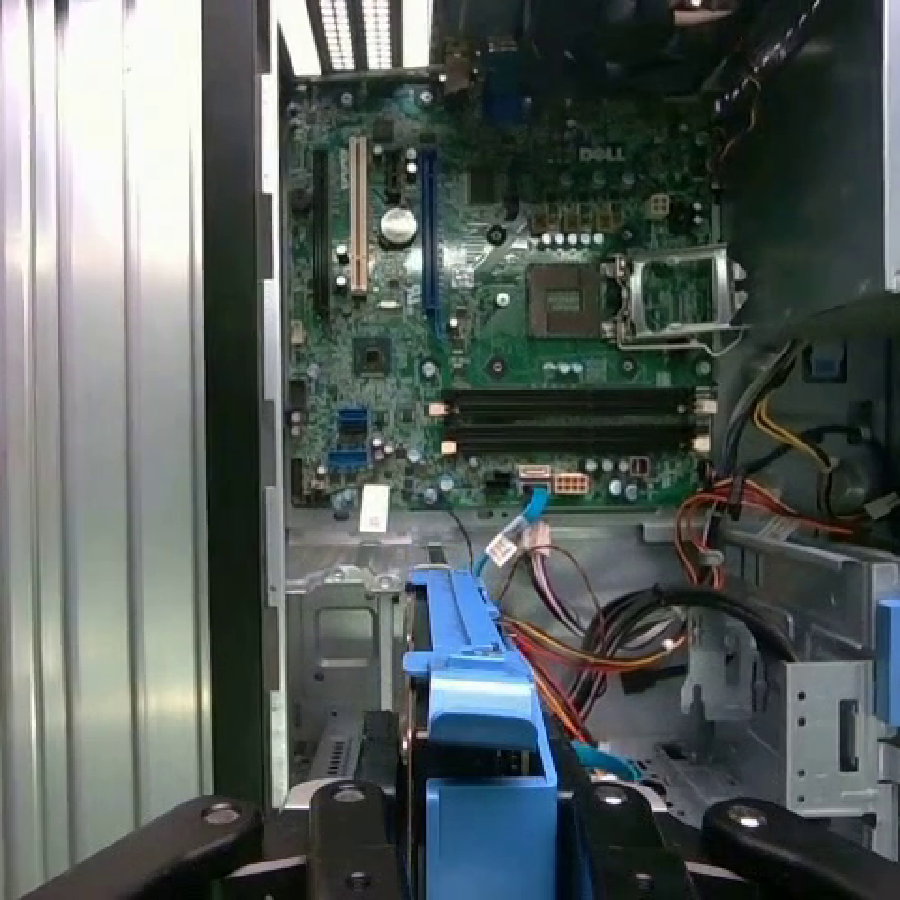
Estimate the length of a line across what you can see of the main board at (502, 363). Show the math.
Actual size ≈ 22.9 cm
Edges: (502, 102), (502, 507)
Apparent size = 507 - 102 = 405 px
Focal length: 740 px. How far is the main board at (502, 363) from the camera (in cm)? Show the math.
Depth = focal length · actual size / apparent size = 740 · 22.9 / 405 = 41.8 cm
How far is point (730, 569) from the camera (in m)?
0.398
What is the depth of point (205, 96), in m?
0.265
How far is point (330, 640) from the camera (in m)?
0.441
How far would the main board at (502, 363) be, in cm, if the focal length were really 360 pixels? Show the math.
Depth = focal length · actual size / apparent size = 360 · 22.9 / 405 = 20.4 cm
